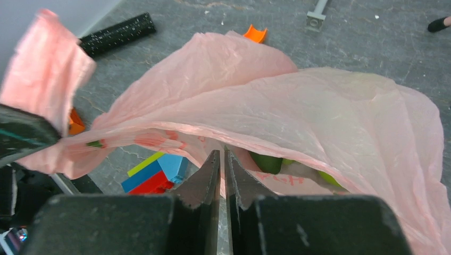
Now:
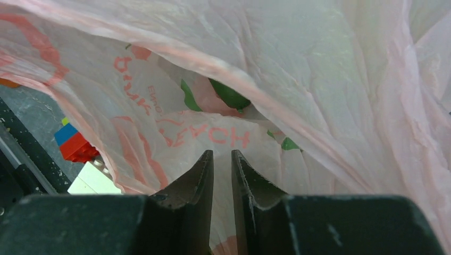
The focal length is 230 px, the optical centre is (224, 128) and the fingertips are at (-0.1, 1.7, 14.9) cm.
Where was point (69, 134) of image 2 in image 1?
[140, 180]
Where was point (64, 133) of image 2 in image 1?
[134, 180]
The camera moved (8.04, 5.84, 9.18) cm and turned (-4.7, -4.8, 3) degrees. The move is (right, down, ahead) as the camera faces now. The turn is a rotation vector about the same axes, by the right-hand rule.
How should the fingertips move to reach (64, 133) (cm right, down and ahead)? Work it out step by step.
In image 1: (134, 180)
Lens distortion: small
Without the rotation = (134, 180) rotated by (4.7, 4.8, -3) degrees = (159, 163)
Parallax in x = 159 - 64 = 95 px
Pixels from centre = 159 - 224 = -65 px
Depth = (focal length × move right - pixels from centre × move ahead) / parallax = (230 × 8.04 - (-65) × 9.18) / 95 = (1849.2 - (-596.7)) / 95 = 2445.9 / 95 = 25.7 cm
Right of the camera ≈ -18.0 cm
Down from the camera ≈ 0.5 cm
Offset = (right, down, depth) - fingertips = (-18.0, 0.5, 25.7) - (-0.1, 1.7, 14.9) = (-17.9, -1.2, 10.8) cm
Would the fingertips close on that exact spot? no
